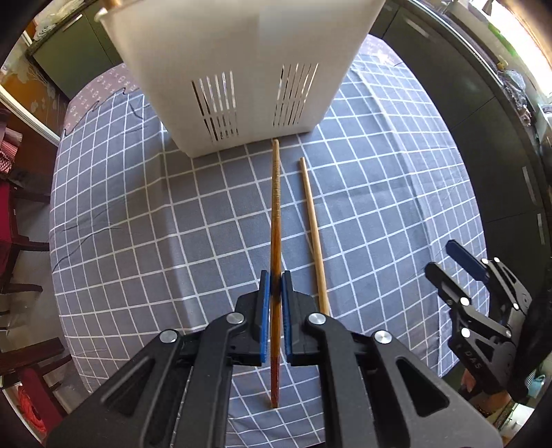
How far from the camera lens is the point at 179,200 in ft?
0.58

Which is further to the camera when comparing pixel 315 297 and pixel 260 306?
pixel 315 297

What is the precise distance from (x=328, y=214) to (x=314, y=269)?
0.05 m

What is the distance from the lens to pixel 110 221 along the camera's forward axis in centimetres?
16.9

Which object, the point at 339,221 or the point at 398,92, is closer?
the point at 339,221

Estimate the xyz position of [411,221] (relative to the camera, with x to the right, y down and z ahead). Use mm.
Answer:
(148, -4, 195)

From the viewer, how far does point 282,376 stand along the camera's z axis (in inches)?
6.32

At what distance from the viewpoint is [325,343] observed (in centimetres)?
6.7

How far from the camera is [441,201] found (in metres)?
0.20

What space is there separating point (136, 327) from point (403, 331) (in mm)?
273

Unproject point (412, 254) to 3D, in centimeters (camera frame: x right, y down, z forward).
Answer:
(14.7, 3.0, 19.0)

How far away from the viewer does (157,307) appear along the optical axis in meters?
0.16

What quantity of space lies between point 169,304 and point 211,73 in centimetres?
17.9

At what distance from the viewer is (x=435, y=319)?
0.18 m

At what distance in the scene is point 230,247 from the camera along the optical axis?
176 millimetres

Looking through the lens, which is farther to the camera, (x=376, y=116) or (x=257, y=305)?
(x=376, y=116)

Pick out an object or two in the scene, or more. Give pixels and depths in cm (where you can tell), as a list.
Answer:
- white slotted utensil holder (242, 69): 9.4 cm
- dark brown chopstick (275, 213)
- pale wooden chopstick (312, 227): 18.2 cm

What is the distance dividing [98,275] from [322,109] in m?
0.27
